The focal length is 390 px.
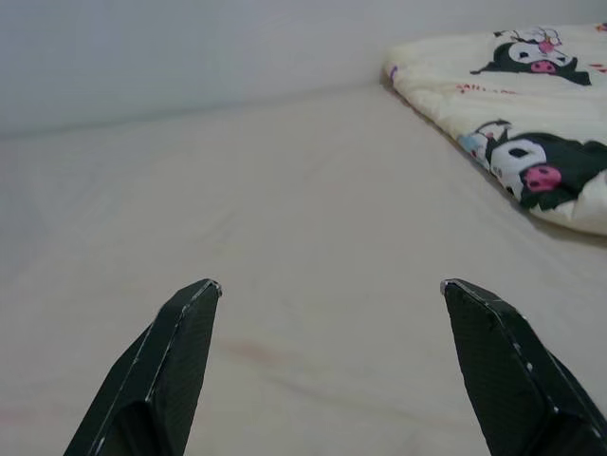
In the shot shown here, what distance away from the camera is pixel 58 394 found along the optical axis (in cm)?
33.9

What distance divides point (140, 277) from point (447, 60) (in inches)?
29.11

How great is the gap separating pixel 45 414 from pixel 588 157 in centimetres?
64.5

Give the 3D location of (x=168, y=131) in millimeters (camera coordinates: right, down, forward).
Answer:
(-287, -196, 793)

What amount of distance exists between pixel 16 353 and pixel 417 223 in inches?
18.13

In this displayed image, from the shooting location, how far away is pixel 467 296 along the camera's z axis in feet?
0.324

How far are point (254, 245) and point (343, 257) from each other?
0.370 feet

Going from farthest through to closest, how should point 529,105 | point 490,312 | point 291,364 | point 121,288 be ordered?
point 529,105 > point 121,288 > point 291,364 > point 490,312

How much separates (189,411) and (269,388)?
0.266 m

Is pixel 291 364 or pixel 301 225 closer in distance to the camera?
pixel 291 364

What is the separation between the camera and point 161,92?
82.7 cm

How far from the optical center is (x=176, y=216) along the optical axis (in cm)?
54.6

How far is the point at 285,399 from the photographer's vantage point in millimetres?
323

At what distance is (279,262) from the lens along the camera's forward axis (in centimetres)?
45.4

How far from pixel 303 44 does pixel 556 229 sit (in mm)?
620

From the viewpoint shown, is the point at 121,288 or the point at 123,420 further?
the point at 121,288

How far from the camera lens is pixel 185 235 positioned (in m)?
0.508

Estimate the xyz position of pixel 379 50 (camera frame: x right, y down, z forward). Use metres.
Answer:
(0.162, -0.397, 0.868)

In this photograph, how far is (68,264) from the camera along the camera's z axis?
47.5 centimetres

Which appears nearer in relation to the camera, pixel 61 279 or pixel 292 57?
pixel 61 279

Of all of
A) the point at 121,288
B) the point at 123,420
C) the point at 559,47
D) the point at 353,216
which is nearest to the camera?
the point at 123,420

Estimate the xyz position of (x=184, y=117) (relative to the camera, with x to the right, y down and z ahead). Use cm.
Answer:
(-26.6, -23.7, 83.2)

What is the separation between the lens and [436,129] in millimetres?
708
